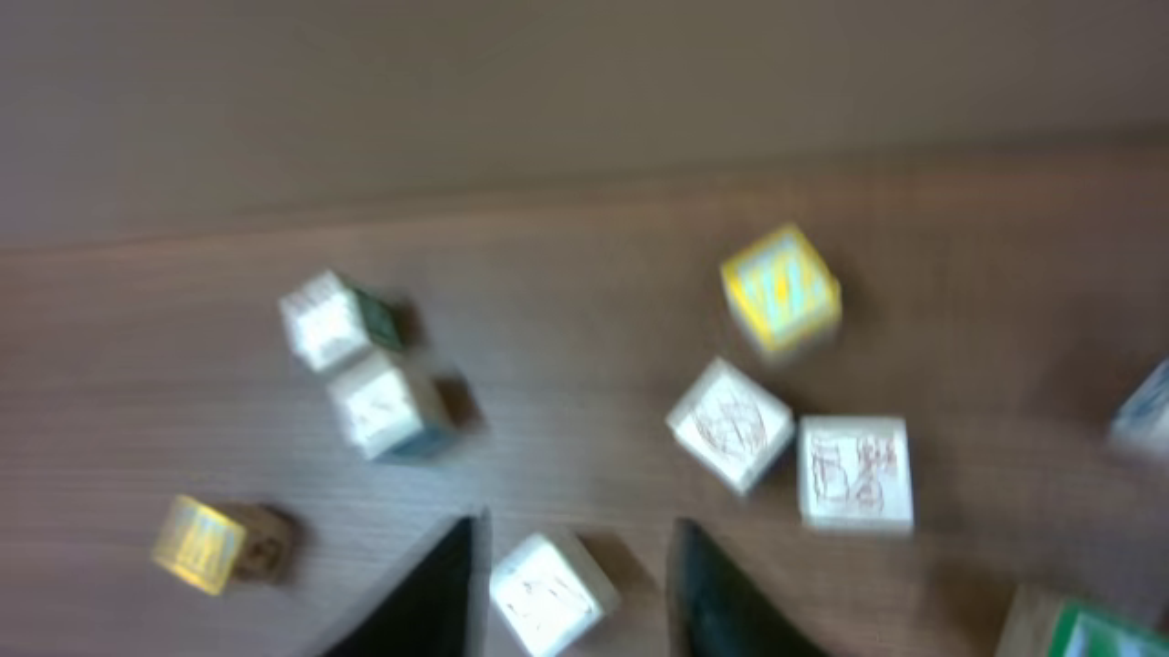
In this image, is the cream hammer cube at (733, 426) narrower than 5.3cm? Write 1 for yes and 0 for no.
Answer:
1
From the camera, how far is the cream hammer cube at (733, 426)? Use a full sentence.
Answer:
Along the camera's viewing axis, the cream hammer cube at (733, 426) is 20.2cm out.
Can you measure the blue-faced cube at (338, 322) to the cream hammer cube at (733, 426)? Use a full sentence.
Answer:
A straight line from the blue-faced cube at (338, 322) to the cream hammer cube at (733, 426) would be 17.0cm long.
